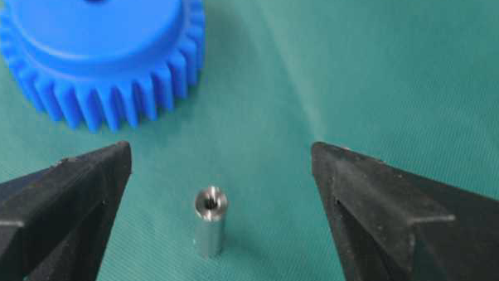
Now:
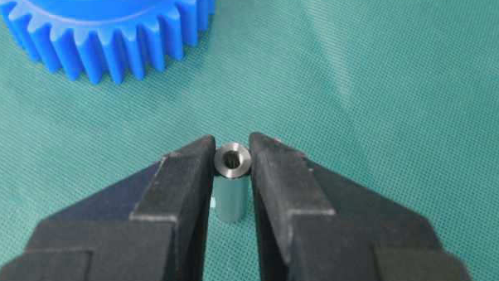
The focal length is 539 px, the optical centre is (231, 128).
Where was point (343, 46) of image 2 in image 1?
[318, 98]
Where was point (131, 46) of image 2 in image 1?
[127, 100]
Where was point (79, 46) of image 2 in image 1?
[81, 100]
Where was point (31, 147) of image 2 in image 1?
hidden
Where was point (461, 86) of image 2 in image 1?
[424, 135]
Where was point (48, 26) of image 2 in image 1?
[53, 82]
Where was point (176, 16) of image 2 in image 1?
[168, 74]
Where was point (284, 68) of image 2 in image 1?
[265, 118]
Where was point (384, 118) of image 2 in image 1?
hidden
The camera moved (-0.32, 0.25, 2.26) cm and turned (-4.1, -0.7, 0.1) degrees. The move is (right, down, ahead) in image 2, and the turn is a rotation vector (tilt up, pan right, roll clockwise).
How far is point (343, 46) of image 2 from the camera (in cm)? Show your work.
In image 1: (318, 98)
Lens distortion: small
Corrected for the turn = (318, 98) rotated by (4.1, 0.7, -0.1) degrees = (325, 59)
Parallax in x = 325 - 343 = -18 px
Pixels from centre = 325 - 231 = 94 px
Depth = (focal length * move right - pixels from centre * move ahead) / parallax = (539 * (-0.32) - 94 * 2.26) / (-18) = (-172.48 - 212.44) / (-18) = -384.92 / (-18) = 21.4 cm
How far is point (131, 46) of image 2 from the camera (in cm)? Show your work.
In image 1: (127, 100)
Lens distortion: small
Corrected for the turn = (127, 100) rotated by (4.1, 0.7, -0.1) degrees = (133, 61)
Parallax in y = 61 - 46 = 15 px
Pixels from centre = 61 - 128 = -67 px
Depth = (focal length * move down - pixels from centre * move ahead) / parallax = (539 * 0.25 - (-67) * 2.26) / 15 = (134.75 - (-151.42)) / 15 = 286.17 / 15 = 19.1 cm
